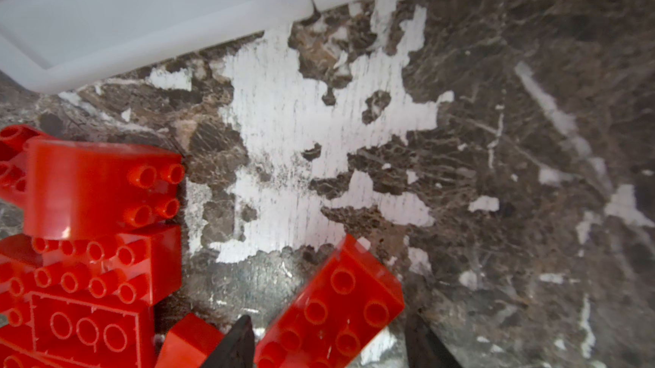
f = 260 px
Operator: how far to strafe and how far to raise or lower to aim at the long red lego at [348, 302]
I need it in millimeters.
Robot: right: 8 millimeters; up: 6 millimeters
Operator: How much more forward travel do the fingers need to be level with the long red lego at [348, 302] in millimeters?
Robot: 6 millimeters
